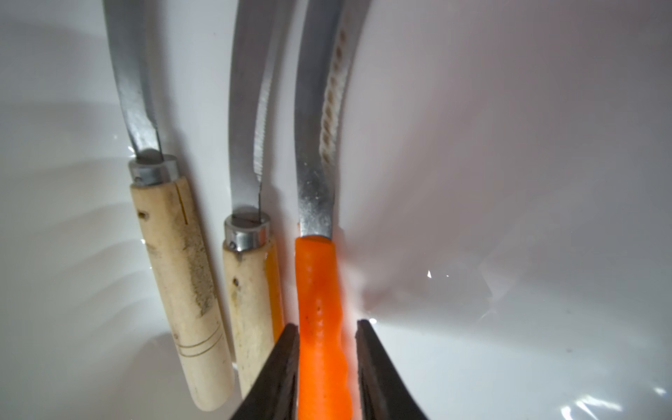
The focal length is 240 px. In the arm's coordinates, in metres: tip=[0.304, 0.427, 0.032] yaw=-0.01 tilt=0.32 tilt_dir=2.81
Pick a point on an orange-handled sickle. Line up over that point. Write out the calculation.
Orange-handled sickle: at (317, 284)
Where the gripper would land: (329, 337)
Offset right in the image ≈ -0.005 m
Offset up in the image ≈ 0.023 m
Image right, in the arm's axes = (cos(yaw), sin(yaw)) = (cos(-0.01), sin(-0.01)) = (1.000, -0.010)
Image up, in the arm's axes = (-sin(yaw), cos(yaw)) = (0.010, 1.000)
Move = offset right × image right + offset up × image up = -0.005 × (1.000, -0.010) + 0.023 × (0.010, 1.000) = (-0.005, 0.023) m
New position = tip + move = (0.304, 0.427) + (-0.005, 0.023) = (0.299, 0.450) m
Length of the move = √((-0.005)² + 0.023²) = 0.024 m
Lined up before the move (within 0.02 m)? 0.024 ≥ 0.02, so no
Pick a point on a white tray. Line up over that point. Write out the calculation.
White tray: at (510, 182)
Where the gripper would land: (329, 337)
Offset right in the image ≈ 0.051 m
Offset up in the image ≈ 0.063 m
Image right, in the arm's axes = (cos(yaw), sin(yaw)) = (cos(-0.01), sin(-0.01)) = (1.000, -0.010)
Image up, in the arm's axes = (-sin(yaw), cos(yaw)) = (0.010, 1.000)
Move = offset right × image right + offset up × image up = 0.051 × (1.000, -0.010) + 0.063 × (0.010, 1.000) = (0.052, 0.062) m
New position = tip + move = (0.304, 0.427) + (0.052, 0.062) = (0.356, 0.489) m
Length of the move = √(0.052² + 0.062²) = 0.081 m
Lined up before the move (within 0.02 m)? 0.081 ≥ 0.02, so no
